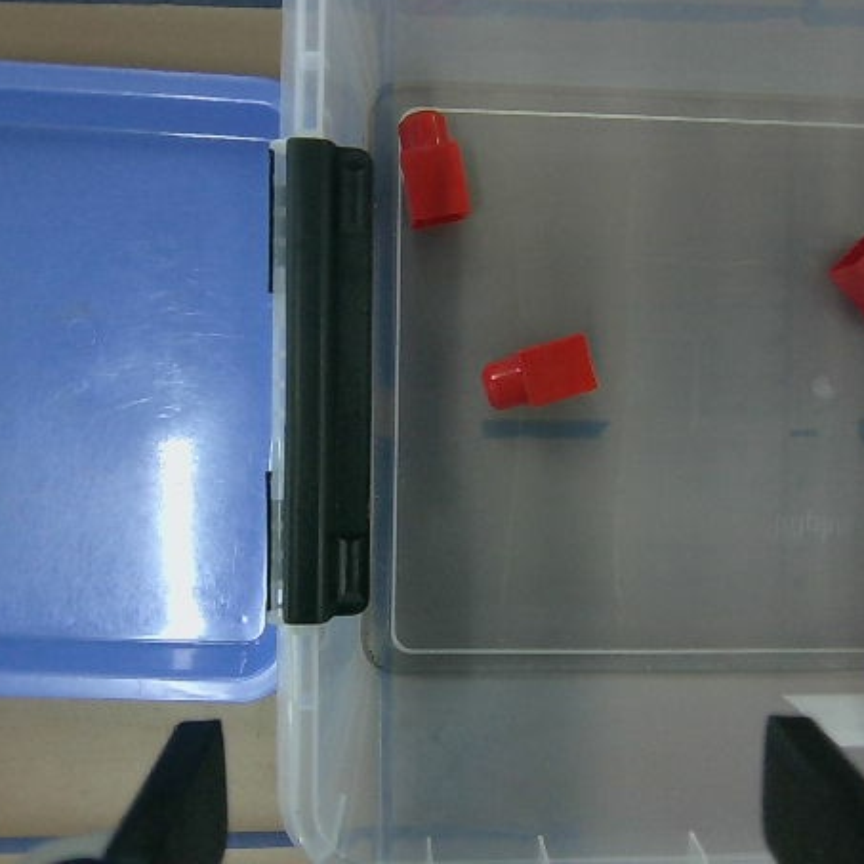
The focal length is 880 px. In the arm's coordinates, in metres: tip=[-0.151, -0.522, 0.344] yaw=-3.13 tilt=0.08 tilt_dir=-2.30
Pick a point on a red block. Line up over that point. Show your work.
Red block: at (548, 372)
Going straight down, the gripper lands at: (421, 484)
Offset right in the image ≈ 0.065 m
Offset up in the image ≈ 0.063 m
Image right, in the arm's axes = (cos(yaw), sin(yaw)) = (cos(-3.13), sin(-3.13)) = (-1.000, -0.012)
Image up, in the arm's axes = (-sin(yaw), cos(yaw)) = (0.012, -1.000)
Move = offset right × image right + offset up × image up = 0.065 × (-1.000, -0.012) + 0.063 × (0.012, -1.000) = (-0.064, -0.064) m
Target = tip + move = (-0.151, -0.522) + (-0.064, -0.064) = (-0.215, -0.586) m
Length of the move = √((-0.064)² + (-0.064)²) = 0.091 m
Lined up already (within 0.02 m)? 0.091 ≥ 0.02, so no
